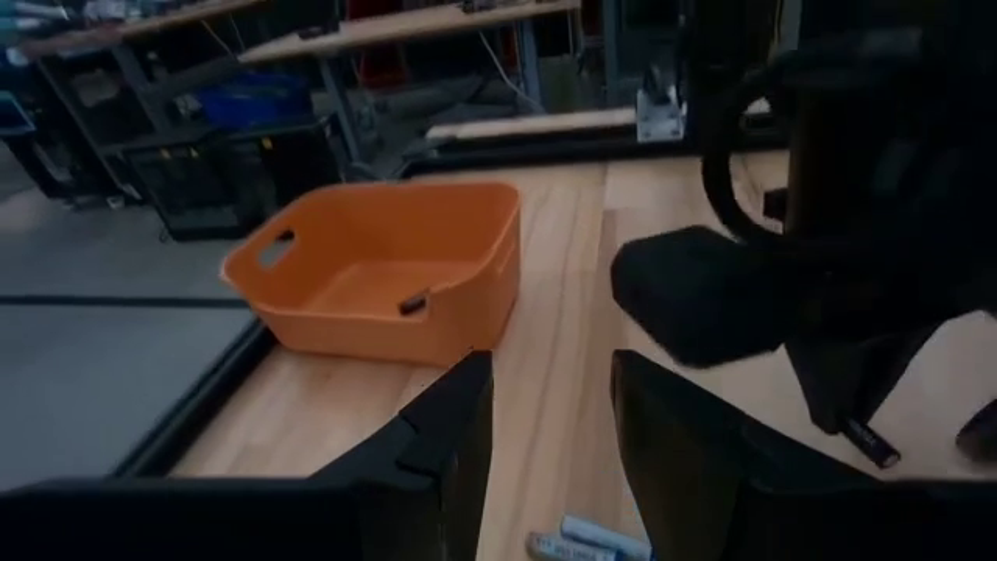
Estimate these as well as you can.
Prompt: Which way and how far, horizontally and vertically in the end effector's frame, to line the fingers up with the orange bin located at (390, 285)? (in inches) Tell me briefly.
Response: Move the gripper 4 in left and 4 in down.

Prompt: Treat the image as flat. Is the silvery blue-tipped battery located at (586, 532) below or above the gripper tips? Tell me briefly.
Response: The silvery blue-tipped battery located at (586, 532) appears below the gripper tips in the image.

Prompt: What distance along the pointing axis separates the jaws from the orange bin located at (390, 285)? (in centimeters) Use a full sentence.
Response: The along-axis distance from the fingertips to the orange bin located at (390, 285) works out to 32 cm.

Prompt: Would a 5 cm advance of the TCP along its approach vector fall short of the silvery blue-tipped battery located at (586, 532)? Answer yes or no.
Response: Yes.

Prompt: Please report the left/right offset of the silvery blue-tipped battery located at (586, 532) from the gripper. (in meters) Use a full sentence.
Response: The TCP must translate sideways to align with the silvery blue-tipped battery located at (586, 532), by 0.03 m right.

